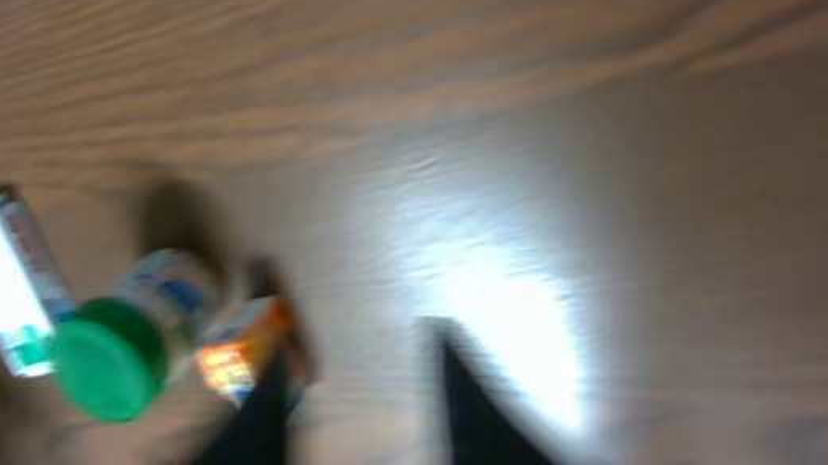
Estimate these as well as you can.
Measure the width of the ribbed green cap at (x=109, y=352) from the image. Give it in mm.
59 millimetres
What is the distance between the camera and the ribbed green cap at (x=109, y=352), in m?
0.264 metres
